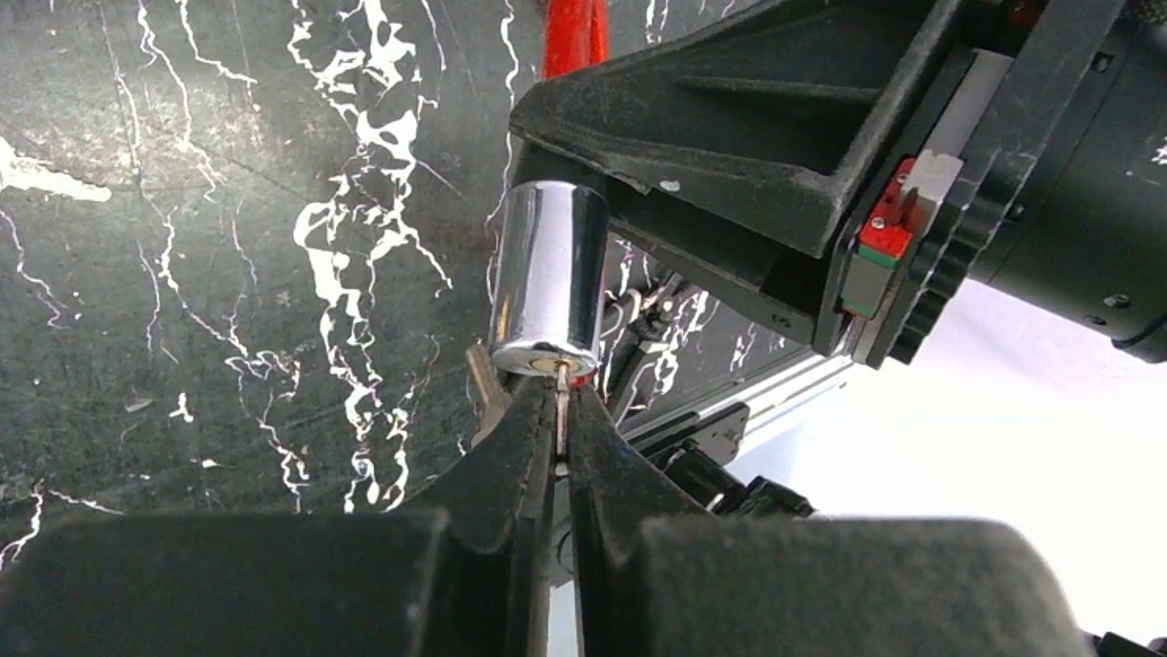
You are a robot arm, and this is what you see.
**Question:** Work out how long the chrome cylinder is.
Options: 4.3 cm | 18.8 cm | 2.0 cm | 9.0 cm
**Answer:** 4.3 cm

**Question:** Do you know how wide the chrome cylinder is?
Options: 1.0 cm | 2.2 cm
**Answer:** 2.2 cm

